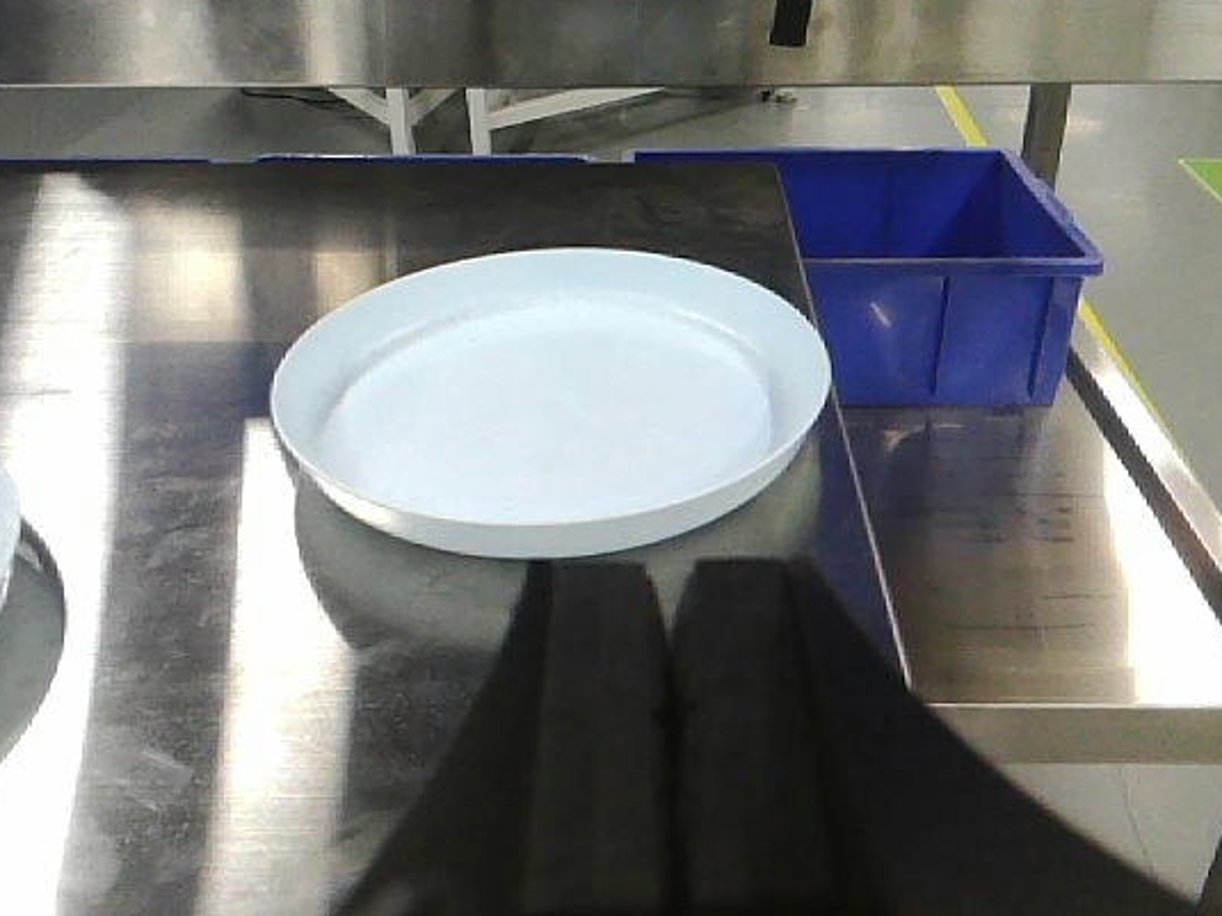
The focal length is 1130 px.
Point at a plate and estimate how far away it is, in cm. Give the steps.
Position in the image: (535, 403)
Edge pixels: (272, 403), (823, 403)
Size in pixels = 823 - 272 = 551 px
Physical size ≈ 17.8 cm
Distance = focal length × physical size / size in pixels = 1130 × 17.8 / 551 = 36.5 cm
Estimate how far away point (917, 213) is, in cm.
114.8
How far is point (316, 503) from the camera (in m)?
0.351
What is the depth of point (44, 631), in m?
0.303
